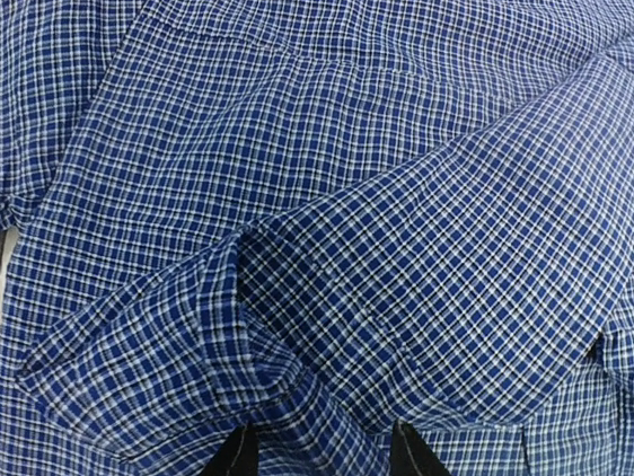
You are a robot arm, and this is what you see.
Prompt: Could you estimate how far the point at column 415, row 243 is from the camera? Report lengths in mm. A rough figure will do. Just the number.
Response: 147

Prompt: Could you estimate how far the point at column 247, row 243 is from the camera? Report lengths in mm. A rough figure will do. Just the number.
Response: 144

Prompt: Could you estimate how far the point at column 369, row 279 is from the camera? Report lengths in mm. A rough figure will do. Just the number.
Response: 146

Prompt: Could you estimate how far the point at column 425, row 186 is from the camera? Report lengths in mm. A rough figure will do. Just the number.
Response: 154

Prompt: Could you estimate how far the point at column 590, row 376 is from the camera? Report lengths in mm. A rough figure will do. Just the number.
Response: 146

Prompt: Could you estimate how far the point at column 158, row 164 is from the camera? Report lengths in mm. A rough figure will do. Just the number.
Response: 162

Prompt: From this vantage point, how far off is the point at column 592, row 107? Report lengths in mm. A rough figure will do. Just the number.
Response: 155

